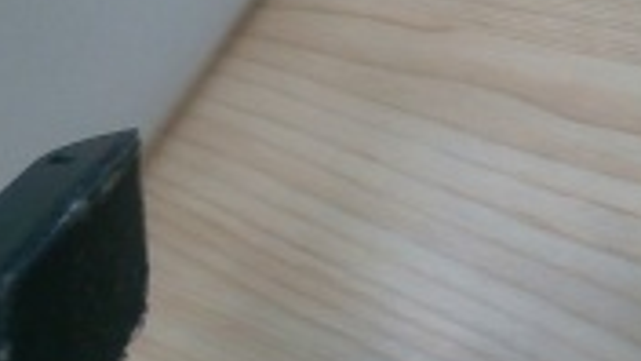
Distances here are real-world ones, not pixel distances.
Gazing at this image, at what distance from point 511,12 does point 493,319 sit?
8.4cm

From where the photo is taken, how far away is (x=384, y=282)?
0.518 ft

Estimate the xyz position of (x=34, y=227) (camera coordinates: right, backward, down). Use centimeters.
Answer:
(-2.7, -7.6, 0.4)

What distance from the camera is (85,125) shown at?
0.575 ft

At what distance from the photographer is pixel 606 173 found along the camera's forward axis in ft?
0.520

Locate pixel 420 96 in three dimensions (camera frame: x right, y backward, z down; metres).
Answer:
(0.024, -0.186, -0.020)

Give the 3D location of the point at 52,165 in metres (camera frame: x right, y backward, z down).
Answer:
(-0.030, -0.091, -0.002)

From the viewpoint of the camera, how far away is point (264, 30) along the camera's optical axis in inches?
8.51

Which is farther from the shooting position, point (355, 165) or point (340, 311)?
point (355, 165)

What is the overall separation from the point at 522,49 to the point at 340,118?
0.153ft

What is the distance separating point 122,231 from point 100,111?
9.2 centimetres

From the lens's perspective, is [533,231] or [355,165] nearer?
[533,231]

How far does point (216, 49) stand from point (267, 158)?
3.9 centimetres

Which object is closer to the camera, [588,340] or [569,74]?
[588,340]

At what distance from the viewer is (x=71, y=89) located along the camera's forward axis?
0.555ft

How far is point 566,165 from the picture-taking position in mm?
163

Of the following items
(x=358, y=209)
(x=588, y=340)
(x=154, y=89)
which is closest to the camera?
(x=588, y=340)

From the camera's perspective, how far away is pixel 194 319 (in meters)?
0.166

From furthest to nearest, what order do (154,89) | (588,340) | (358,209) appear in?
1. (154,89)
2. (358,209)
3. (588,340)

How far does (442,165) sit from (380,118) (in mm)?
22

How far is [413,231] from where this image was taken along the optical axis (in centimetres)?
16.4

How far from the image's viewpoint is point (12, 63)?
15.5cm

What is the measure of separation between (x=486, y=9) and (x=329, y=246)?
0.250 ft
